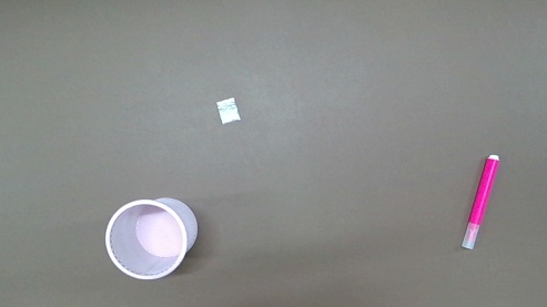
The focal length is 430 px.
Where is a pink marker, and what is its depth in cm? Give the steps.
Location: (480, 201)
Edges: (467, 248), (494, 155)
Apparent span = sqrt((494 - 467)^2 + (248 - 155)^2) = 97 px
Physical span: about 13.0 cm
Depth = focal length * physical span / apparent span = 430 * 13.0 / 97 = 57.6 cm
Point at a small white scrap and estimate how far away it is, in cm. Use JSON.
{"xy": [228, 109], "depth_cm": 55.4}
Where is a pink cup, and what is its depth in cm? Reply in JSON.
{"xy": [151, 238], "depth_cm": 54.8}
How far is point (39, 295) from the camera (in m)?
0.567
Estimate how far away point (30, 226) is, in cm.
55.7
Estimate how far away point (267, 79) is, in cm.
55.3
